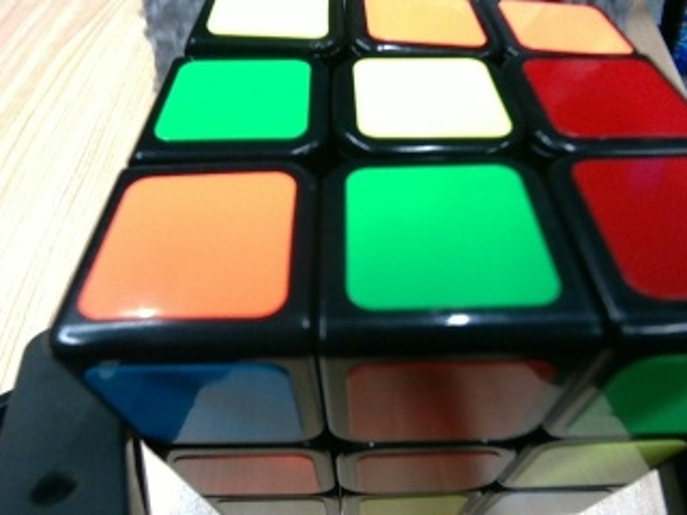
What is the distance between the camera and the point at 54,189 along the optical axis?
9.26 inches

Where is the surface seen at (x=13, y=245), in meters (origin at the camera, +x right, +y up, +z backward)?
(-0.156, 0.006, -0.219)

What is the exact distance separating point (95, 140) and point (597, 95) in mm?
258

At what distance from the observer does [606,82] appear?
64mm

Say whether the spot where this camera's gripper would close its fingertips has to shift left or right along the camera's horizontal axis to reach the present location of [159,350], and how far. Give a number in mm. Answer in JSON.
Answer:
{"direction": "left", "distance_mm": 27}

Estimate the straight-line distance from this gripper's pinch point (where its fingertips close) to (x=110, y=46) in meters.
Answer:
0.284

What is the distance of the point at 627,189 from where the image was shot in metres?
0.051

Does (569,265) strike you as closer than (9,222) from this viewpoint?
Yes

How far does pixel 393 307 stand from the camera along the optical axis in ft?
0.141

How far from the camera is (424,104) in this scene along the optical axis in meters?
0.061

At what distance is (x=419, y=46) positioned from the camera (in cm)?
6.9

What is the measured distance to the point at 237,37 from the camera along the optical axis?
0.069 meters

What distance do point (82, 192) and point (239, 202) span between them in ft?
0.716

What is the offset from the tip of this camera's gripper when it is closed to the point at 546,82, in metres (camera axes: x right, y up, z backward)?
(0.018, 0.026, 0.048)

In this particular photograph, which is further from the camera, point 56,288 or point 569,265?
point 56,288

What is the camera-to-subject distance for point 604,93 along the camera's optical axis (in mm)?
62

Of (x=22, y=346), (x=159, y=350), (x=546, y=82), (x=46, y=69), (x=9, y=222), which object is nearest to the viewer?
(x=159, y=350)

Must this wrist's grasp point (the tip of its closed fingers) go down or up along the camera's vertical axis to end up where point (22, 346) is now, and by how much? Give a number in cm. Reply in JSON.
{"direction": "down", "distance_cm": 3.4}

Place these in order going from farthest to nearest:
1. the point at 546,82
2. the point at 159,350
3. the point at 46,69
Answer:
the point at 46,69 > the point at 546,82 > the point at 159,350

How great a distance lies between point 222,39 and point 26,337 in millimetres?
179

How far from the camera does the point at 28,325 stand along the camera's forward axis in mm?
194

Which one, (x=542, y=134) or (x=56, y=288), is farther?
(x=56, y=288)

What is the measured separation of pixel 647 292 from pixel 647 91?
0.035 metres

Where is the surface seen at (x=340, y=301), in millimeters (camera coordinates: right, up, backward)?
(0, -4, -44)

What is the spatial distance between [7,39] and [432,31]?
1.218ft

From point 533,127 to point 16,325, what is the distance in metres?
0.216

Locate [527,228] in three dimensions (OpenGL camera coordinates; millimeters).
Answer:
(19, 3, -48)
